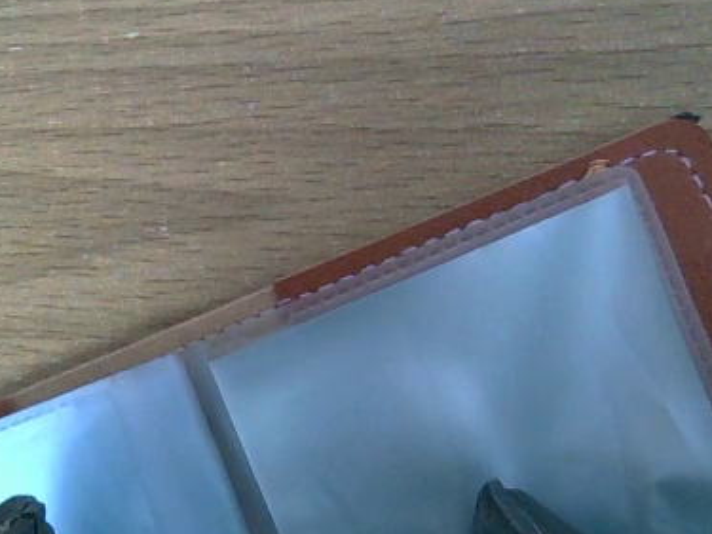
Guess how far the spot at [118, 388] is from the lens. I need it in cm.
10.2 cm
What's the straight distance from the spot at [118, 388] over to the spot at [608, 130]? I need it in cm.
7.5 cm
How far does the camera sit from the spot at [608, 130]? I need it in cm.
10.2 cm
